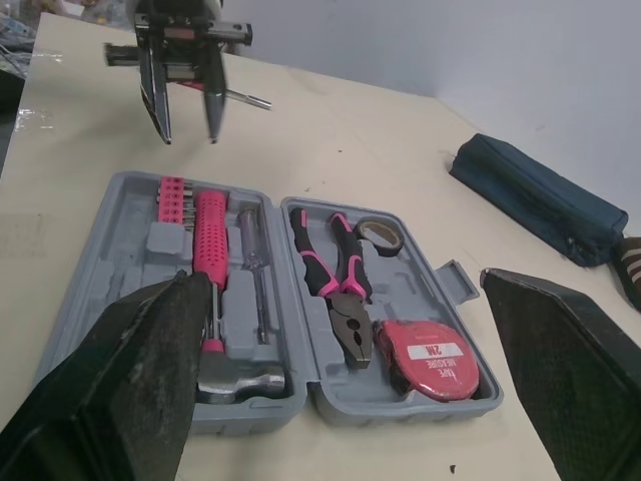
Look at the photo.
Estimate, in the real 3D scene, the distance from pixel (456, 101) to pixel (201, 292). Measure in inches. 36.3in
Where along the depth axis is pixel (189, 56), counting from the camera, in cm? 30.9cm
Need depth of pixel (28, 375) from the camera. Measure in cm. 18.1cm
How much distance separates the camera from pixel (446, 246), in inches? 15.9in
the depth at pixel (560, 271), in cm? 45.0cm
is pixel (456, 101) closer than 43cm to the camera No
